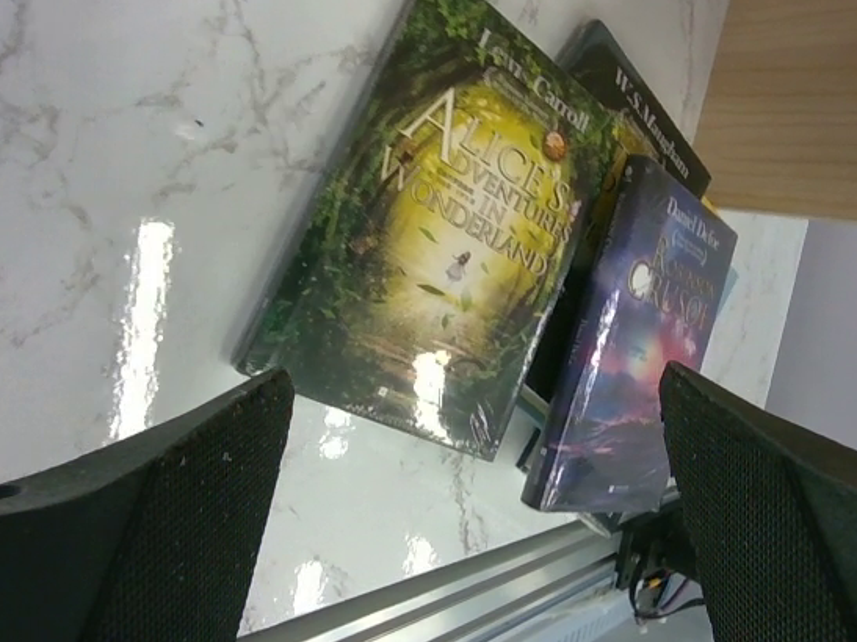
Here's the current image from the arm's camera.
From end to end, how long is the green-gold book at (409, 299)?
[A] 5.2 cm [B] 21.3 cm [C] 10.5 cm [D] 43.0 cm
B
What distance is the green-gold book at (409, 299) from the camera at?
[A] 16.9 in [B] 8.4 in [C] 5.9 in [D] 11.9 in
D
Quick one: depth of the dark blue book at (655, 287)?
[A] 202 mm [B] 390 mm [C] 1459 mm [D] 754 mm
B
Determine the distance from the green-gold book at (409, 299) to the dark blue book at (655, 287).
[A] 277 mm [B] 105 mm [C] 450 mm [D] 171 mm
D
